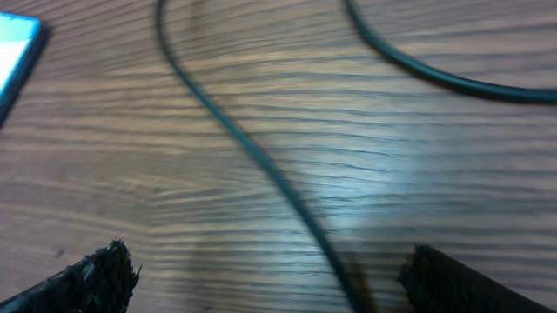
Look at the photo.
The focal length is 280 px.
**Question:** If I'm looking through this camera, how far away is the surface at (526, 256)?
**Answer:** It's about 95 mm away.

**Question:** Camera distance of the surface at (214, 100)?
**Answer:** 148 mm, roughly.

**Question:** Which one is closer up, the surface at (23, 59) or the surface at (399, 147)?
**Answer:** It looks like the surface at (399, 147) is nearer.

